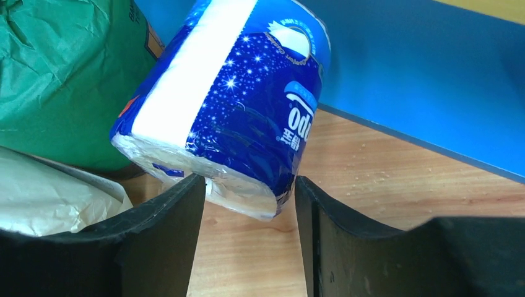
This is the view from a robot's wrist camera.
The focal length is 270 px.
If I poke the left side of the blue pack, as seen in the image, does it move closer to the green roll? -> no
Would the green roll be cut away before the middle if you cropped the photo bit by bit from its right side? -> no
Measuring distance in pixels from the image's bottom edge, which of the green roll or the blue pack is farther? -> the green roll
